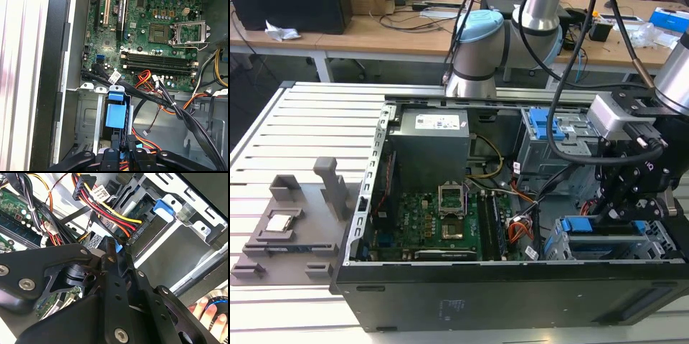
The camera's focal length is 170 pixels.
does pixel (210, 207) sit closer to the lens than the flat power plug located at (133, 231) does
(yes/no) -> yes
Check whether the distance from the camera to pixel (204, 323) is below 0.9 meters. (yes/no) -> yes
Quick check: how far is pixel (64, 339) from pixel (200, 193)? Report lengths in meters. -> Around 0.124 meters, point to point.
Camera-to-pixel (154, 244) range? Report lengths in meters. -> Approximately 0.159 meters.
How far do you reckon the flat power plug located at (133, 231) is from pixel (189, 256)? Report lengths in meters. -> My estimate is 0.074 meters.
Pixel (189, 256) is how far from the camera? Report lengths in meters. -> That's 0.188 meters.
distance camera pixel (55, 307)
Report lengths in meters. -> Maybe 0.295 meters.
